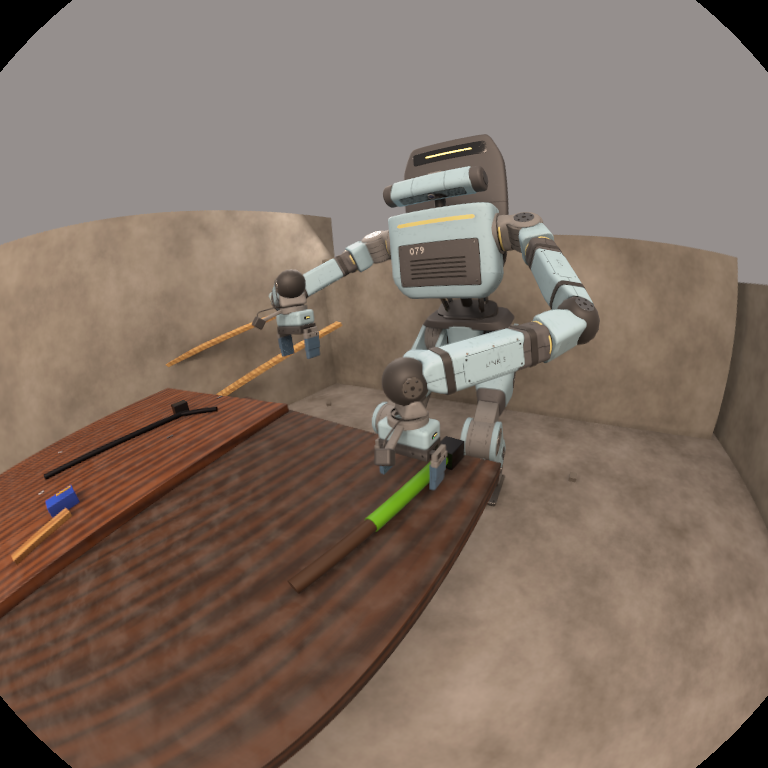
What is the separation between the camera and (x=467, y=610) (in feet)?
2.402

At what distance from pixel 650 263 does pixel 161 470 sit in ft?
8.134

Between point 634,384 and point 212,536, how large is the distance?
7.373ft

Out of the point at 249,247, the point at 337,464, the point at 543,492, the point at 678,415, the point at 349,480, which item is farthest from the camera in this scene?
the point at 249,247

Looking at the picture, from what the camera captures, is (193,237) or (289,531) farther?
(193,237)

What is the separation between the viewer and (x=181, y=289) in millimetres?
1625

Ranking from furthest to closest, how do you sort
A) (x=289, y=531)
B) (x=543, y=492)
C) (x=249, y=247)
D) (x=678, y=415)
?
(x=249, y=247) → (x=678, y=415) → (x=543, y=492) → (x=289, y=531)

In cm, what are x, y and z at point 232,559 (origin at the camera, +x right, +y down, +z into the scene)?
(-25.8, 29.9, 40.1)

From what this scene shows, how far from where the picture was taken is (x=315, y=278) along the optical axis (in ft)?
3.375

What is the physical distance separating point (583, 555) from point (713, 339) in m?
1.646

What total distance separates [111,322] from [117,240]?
1.708ft

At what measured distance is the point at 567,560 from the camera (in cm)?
82.1

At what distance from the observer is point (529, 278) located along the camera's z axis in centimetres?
171.1

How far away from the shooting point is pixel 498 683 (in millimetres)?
468

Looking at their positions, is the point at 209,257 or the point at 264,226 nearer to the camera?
the point at 209,257

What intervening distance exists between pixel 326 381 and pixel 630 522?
106.22 inches

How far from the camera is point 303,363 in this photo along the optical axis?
2.654 m

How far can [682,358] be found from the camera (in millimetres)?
1219

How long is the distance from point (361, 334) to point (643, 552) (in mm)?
2553

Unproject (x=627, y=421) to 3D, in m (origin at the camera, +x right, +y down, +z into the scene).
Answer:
(1.678, 0.258, 1.565)

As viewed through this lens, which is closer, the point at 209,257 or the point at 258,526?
the point at 258,526

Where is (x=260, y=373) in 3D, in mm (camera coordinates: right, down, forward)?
(-907, -77, 2063)

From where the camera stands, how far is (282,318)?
0.700 m
